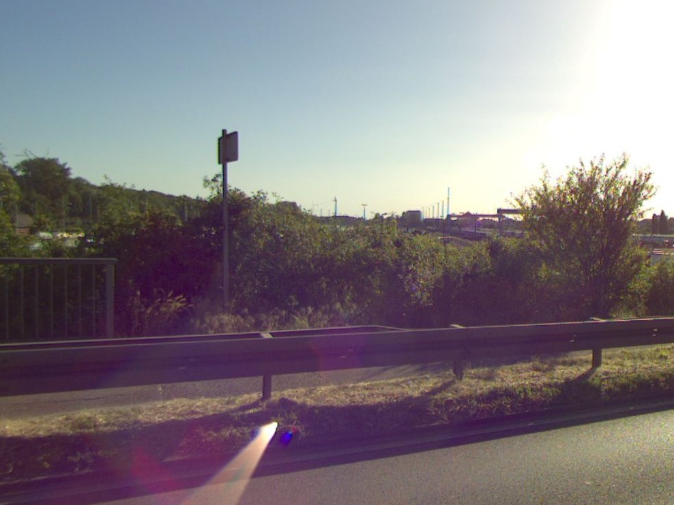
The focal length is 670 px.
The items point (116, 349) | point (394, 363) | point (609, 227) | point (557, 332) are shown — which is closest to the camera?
point (116, 349)

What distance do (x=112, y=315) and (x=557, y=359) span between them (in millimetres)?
5355

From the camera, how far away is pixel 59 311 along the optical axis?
8.57 meters

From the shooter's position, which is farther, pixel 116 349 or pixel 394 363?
pixel 394 363

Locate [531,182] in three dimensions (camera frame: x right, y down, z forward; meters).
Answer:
(3.77, -1.29, 12.62)

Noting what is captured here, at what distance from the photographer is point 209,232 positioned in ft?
32.9

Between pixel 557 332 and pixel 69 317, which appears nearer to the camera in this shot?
pixel 557 332

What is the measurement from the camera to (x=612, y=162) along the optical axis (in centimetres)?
1274

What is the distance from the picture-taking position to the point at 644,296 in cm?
1377

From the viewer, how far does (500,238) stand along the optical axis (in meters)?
12.5

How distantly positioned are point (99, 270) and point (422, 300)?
174 inches

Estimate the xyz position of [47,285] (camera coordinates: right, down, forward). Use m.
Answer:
(-3.33, 0.38, 8.50)

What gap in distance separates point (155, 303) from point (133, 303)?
1.43 metres

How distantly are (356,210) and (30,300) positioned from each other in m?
4.50

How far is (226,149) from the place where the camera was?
8624 millimetres

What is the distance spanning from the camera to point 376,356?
603 centimetres

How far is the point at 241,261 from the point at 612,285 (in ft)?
23.4

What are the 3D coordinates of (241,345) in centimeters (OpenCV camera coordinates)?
(-75, 72, 559)

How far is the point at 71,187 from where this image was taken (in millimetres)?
14428

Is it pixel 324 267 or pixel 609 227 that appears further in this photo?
pixel 609 227

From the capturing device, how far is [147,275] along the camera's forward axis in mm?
9089

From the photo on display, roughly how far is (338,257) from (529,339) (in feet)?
15.7

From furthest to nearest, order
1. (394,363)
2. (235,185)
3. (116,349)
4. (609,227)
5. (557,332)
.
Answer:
(609,227), (235,185), (394,363), (557,332), (116,349)
